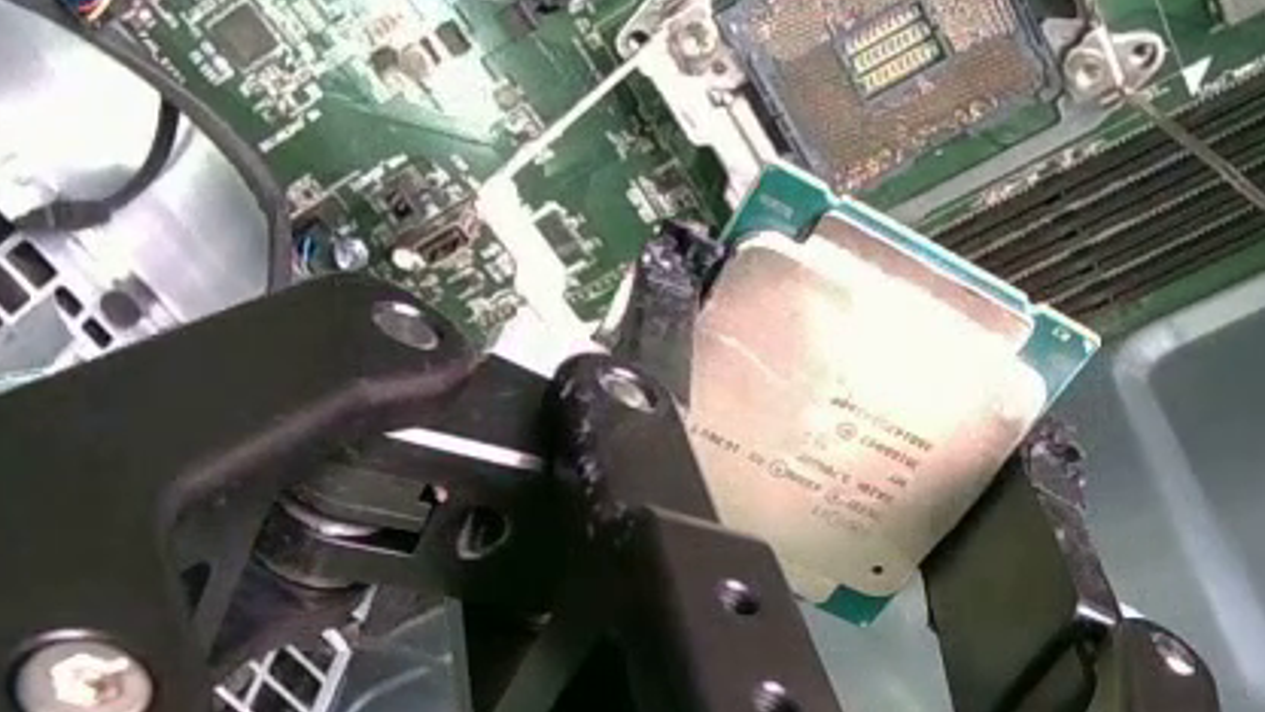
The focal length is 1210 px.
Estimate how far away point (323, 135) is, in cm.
27.4
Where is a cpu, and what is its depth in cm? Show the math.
Position in the image: (856, 436)
Opposite edges: (695, 319), (985, 486)
Size in the image = sqrt((985 - 695)^2 + (486 - 319)^2) = 335 px
True size: about 4.2 cm
Depth = focal length * true size / size in the image = 1210 * 4.2 / 335 = 15.2 cm
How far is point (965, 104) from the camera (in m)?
0.264
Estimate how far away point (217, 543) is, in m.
0.086
